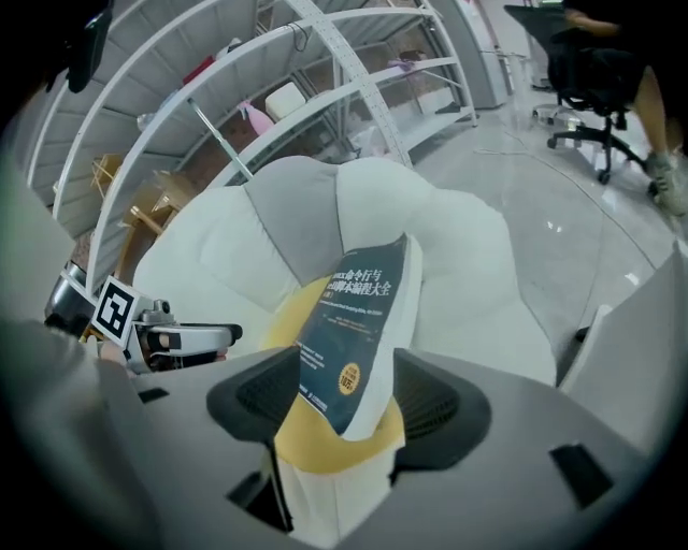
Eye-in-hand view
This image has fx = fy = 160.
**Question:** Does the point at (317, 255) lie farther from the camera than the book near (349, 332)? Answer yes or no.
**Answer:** Yes

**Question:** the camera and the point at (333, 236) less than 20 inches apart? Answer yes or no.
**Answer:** Yes

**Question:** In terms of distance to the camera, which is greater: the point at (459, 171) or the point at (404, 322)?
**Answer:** The point at (459, 171)

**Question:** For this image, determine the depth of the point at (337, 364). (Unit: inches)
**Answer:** 7.7 inches

